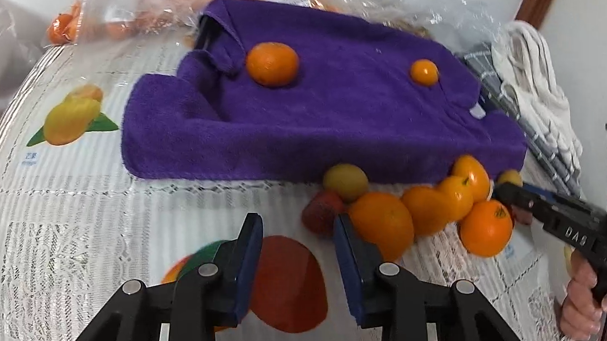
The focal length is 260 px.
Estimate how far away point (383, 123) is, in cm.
20.5
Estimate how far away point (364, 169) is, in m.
0.154
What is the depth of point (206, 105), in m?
0.137
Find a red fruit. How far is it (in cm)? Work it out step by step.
Pixel: (323, 212)
Opposite edges: (311, 232), (333, 192)
Apparent size = sqrt((333 - 311)**2 + (232 - 192)**2) = 46 px
Actual size ~ 2.4 cm
Distance from the camera = focal length * actual size / apparent size = 260 * 2.4 / 46 = 13.6 cm
